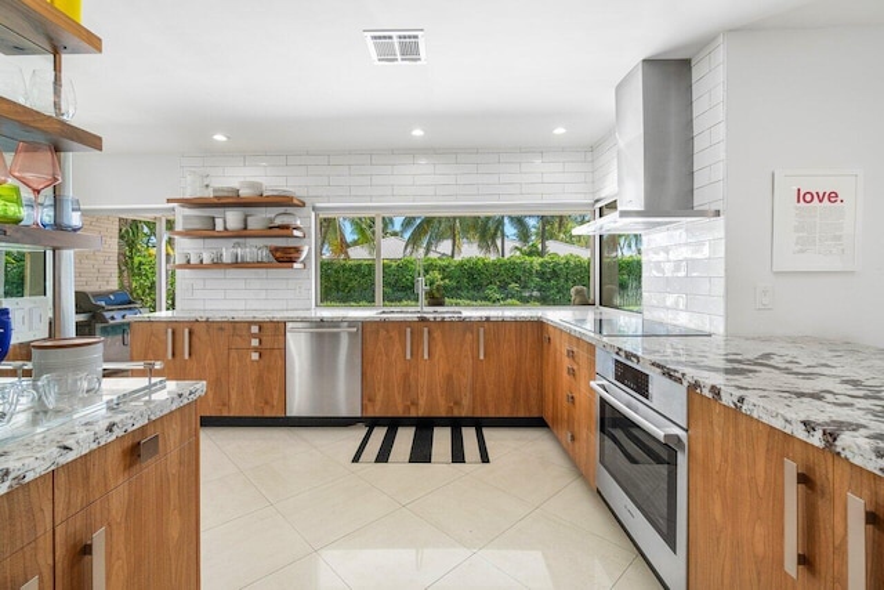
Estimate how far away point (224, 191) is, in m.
3.88
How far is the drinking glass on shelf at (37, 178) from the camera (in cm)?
105.5
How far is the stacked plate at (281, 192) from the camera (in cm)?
390.0
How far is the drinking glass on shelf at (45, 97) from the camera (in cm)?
109.7
